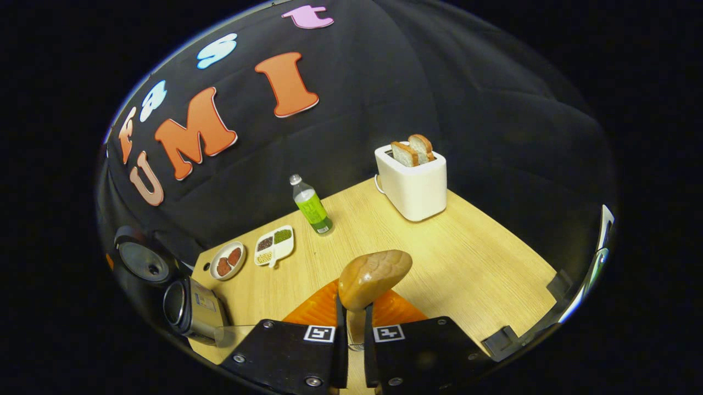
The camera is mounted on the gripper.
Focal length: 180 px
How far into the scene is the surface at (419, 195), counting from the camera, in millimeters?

The depth of the surface at (419, 195) is 372 millimeters.

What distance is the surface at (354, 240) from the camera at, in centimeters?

The range from the camera to the surface at (354, 240) is 45 centimeters.

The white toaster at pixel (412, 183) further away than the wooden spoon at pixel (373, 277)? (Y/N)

Y

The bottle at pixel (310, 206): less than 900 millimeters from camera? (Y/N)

Y

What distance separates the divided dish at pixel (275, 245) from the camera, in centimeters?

In this image, the depth of the divided dish at pixel (275, 245) is roughly 51 centimeters.

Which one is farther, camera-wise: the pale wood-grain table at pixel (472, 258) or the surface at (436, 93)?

Of the pale wood-grain table at pixel (472, 258) and the surface at (436, 93), the one with the larger depth is the surface at (436, 93).

